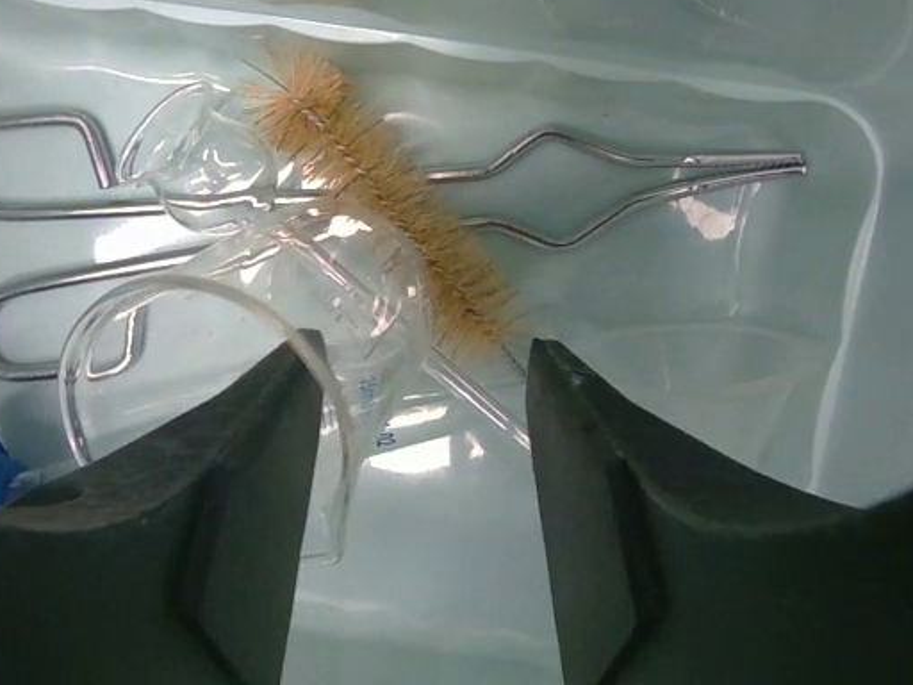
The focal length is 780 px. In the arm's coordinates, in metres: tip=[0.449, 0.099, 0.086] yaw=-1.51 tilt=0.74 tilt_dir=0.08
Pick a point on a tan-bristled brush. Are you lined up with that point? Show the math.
Tan-bristled brush: pixel (314, 122)
Where the gripper would land if lowered straight down: (430, 295)
Error right in the picture ≈ -0.030 m
Error up in the picture ≈ 0.045 m
Picture right, in the arm's axes = (cos(yaw), sin(yaw)) = (cos(-1.51), sin(-1.51)) = (0.061, -0.998)
Picture up, in the arm's axes = (-sin(yaw), cos(yaw)) = (0.998, 0.061)
Move = error right · picture right + error up · picture up = -0.030 · (0.061, -0.998) + 0.045 · (0.998, 0.061) = (0.043, 0.033) m
New position = tip + move = (0.449, 0.099) + (0.043, 0.033) = (0.492, 0.132) m
Distance to move = √(0.043² + 0.033²) = 0.054 m
Lined up (within 0.02 m)? 0.054 ≥ 0.02, so no
